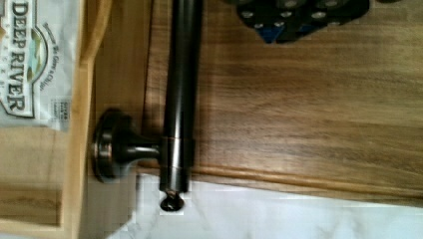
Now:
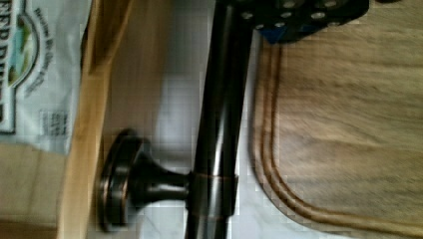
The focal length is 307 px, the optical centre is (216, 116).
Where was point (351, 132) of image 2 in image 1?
hidden
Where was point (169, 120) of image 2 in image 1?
hidden
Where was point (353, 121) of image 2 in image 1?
hidden
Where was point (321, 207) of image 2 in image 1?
hidden
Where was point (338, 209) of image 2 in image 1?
hidden
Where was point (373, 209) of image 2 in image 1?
hidden
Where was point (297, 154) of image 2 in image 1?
hidden
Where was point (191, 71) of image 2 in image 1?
hidden
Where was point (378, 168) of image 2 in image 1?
hidden
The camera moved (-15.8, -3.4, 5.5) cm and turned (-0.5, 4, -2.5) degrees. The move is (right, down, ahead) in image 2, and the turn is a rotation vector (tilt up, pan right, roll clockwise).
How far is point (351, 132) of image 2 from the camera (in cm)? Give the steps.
In image 1: hidden, so can't triangulate
Depth ≈ 22.1 cm
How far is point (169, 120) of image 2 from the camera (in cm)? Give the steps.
In image 1: hidden, so can't triangulate
Depth ≈ 24.2 cm
